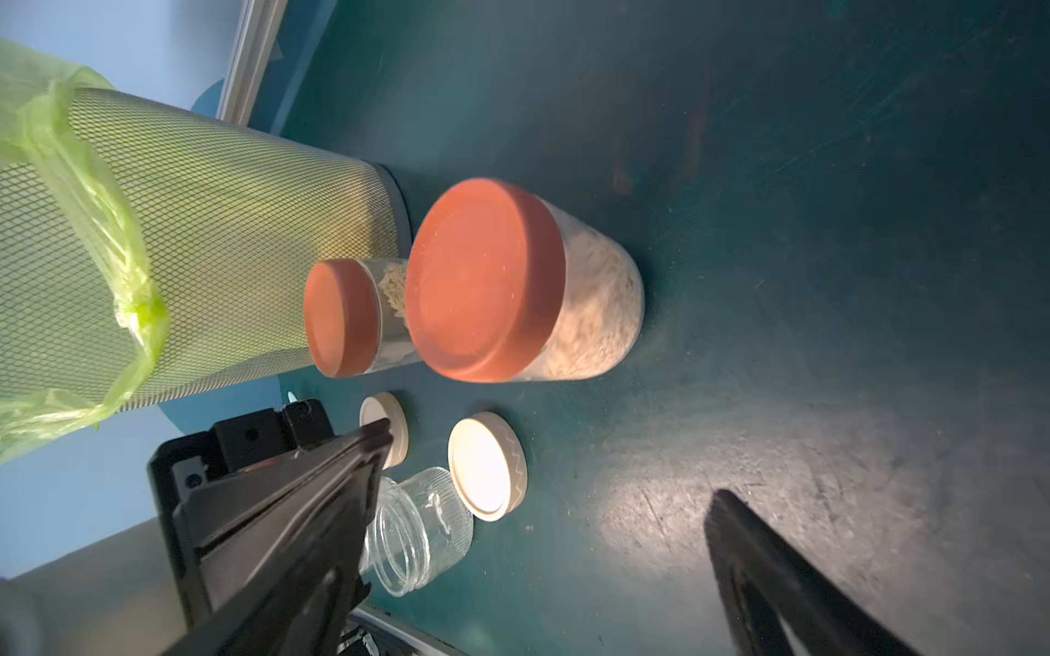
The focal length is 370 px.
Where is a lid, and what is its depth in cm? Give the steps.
Position in the image: (486, 263)
Opposite edges: (462, 380), (508, 184)
Apparent span = √((508 − 462)² + (380 − 184)²) = 201 px
True span ≈ 7.7 cm
Distance = focal length × true span ÷ apparent span = 370 × 7.7 ÷ 201 = 14.2 cm
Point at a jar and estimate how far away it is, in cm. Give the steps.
Position in the image: (523, 290)
Opposite edges: (525, 191), (525, 380)
Apparent span = 380 − 191 = 189 px
True span ≈ 7.5 cm
Distance = focal length × true span ÷ apparent span = 370 × 7.5 ÷ 189 = 14.7 cm
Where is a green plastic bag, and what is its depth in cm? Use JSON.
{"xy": [115, 258], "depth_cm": 21.3}
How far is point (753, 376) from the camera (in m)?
0.19
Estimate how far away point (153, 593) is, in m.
0.13
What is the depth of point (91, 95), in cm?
23.4
